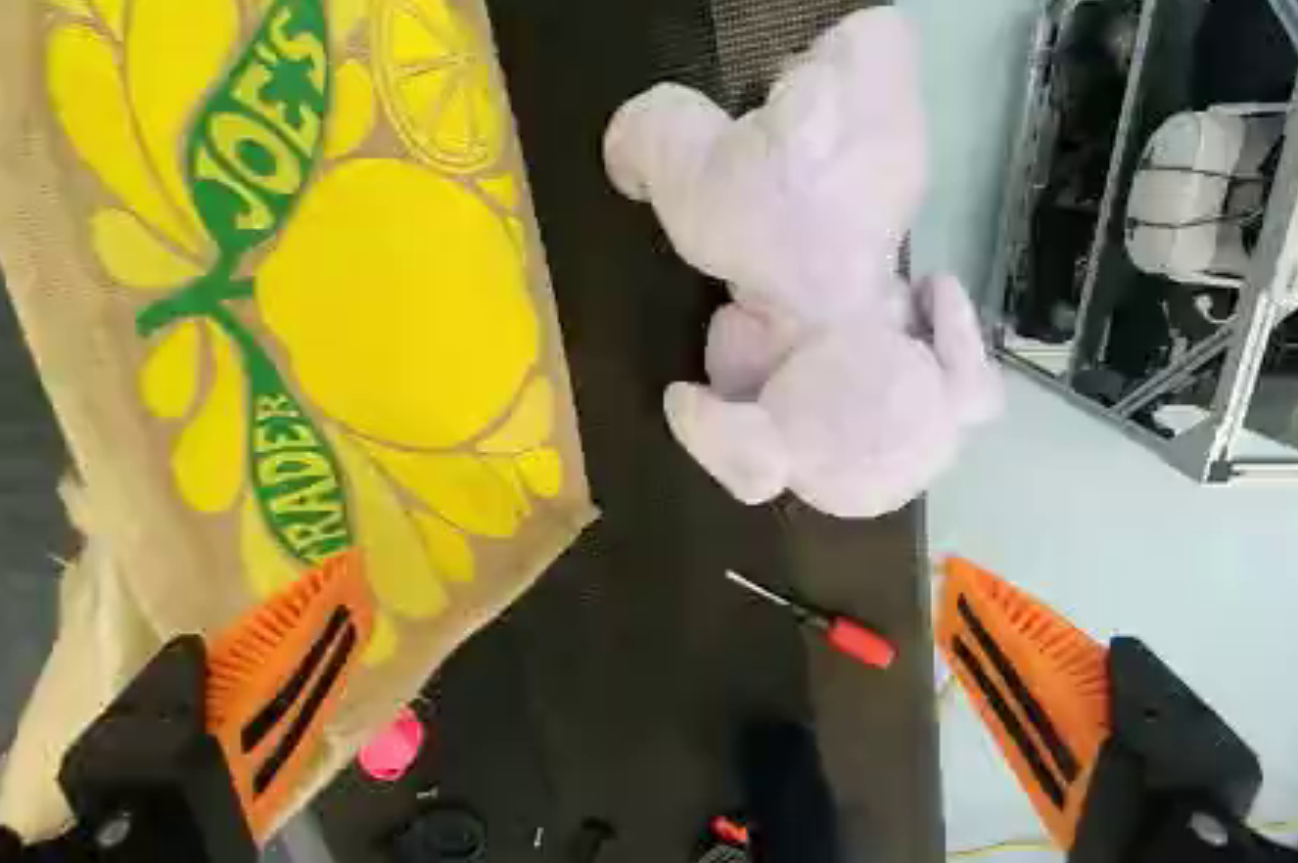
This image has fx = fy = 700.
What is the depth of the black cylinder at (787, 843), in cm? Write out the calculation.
Physical size ≈ 7.2 cm
Edge pixels: (749, 847), (839, 838)
Size in pixels = sqrt((839 - 749)^2 + (847 - 838)^2) = 90 px
Depth = focal length * physical size / size in pixels = 700 * 7.2 / 90 = 56.0 cm
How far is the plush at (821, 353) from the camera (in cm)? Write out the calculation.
Physical size ≈ 23.5 cm
Edge pixels: (760, 106), (861, 516)
Size in pixels = sqrt((861 - 760)^2 + (516 - 106)^2) = 422 px
Depth = focal length * physical size / size in pixels = 700 * 23.5 / 422 = 39.0 cm
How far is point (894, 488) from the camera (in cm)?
39.4
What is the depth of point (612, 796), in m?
0.71
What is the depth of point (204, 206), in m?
0.31
